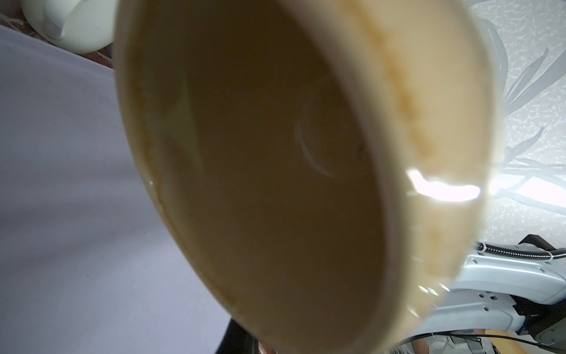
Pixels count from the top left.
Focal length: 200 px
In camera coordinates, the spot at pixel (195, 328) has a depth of 21.5 centimeters.
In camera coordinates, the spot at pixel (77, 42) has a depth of 21.8 centimeters.
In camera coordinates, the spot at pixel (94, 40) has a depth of 22.2 centimeters.
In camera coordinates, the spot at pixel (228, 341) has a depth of 6.2 centimeters.
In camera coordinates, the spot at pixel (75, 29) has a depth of 20.6 centimeters.
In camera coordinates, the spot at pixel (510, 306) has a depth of 30.0 centimeters.
